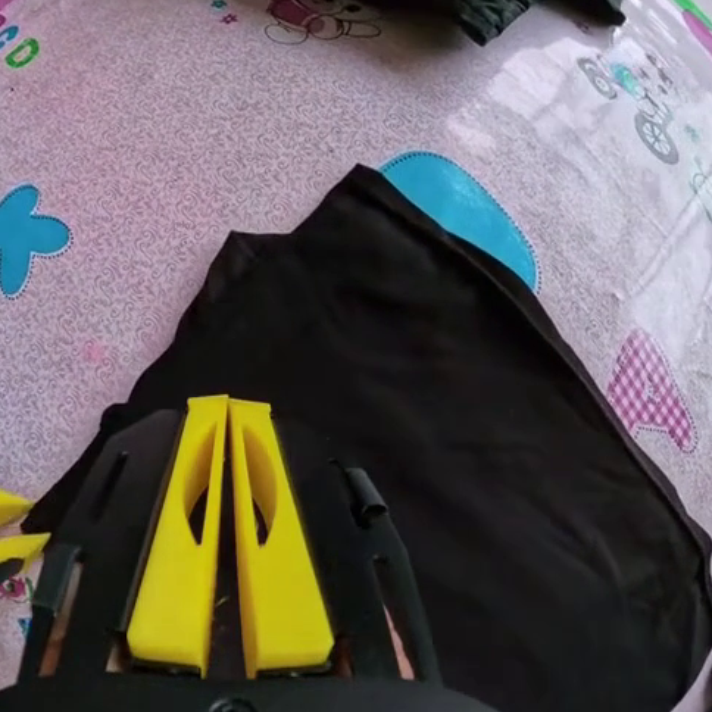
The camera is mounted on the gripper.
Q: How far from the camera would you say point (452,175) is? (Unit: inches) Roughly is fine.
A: roughly 14in
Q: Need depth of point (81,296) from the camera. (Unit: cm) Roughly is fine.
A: roughly 30cm
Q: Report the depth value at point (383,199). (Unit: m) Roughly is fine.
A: roughly 0.33m
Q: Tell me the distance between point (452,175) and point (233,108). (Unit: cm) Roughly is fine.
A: roughly 21cm
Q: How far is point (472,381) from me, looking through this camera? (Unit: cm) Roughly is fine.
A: roughly 32cm
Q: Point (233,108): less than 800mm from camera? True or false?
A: true
